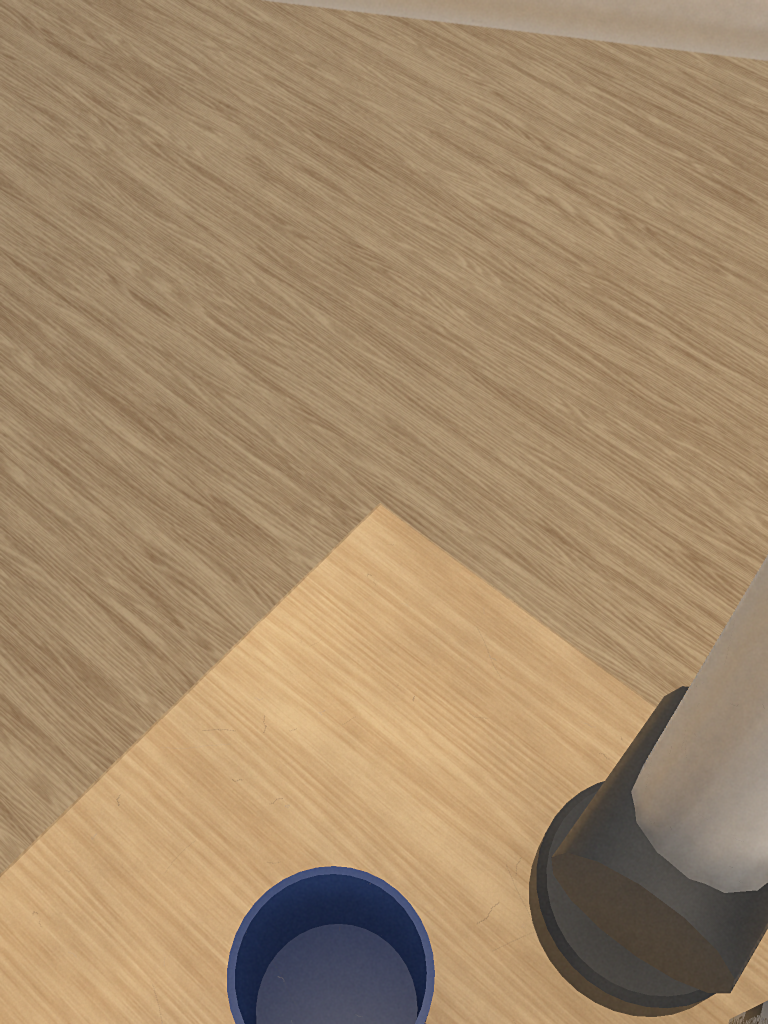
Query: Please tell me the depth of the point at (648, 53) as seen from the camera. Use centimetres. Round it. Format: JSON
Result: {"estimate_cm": 224}
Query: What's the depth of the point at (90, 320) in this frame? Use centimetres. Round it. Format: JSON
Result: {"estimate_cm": 186}
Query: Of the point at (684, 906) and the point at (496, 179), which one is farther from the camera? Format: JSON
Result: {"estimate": "point at (496, 179)"}
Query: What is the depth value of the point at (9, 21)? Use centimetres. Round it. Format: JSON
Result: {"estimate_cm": 227}
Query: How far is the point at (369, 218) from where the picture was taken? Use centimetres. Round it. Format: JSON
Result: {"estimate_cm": 199}
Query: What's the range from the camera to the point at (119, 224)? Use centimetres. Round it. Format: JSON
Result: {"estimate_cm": 198}
